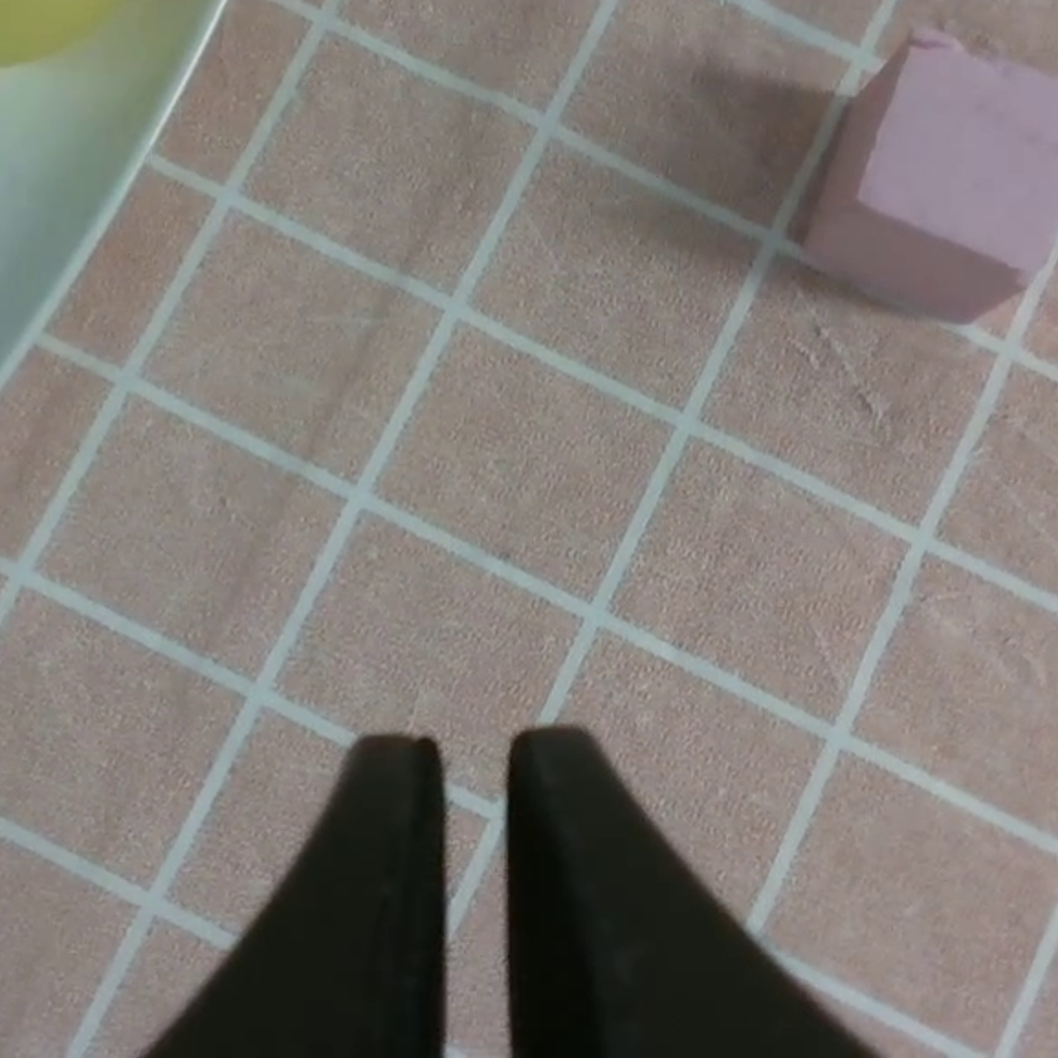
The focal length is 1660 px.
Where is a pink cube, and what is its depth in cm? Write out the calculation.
Position in the image: (954, 175)
Edge pixels: (904, 304), (997, 61)
Size in pixels = √((997 − 904)² + (304 − 61)²) = 260 px
Physical size ≈ 4.6 cm
Depth = focal length × physical size ÷ size in pixels = 1660 × 4.6 ÷ 260 = 29.4 cm
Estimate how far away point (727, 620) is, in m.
0.309
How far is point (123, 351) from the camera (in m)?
0.315
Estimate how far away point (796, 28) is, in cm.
33.0
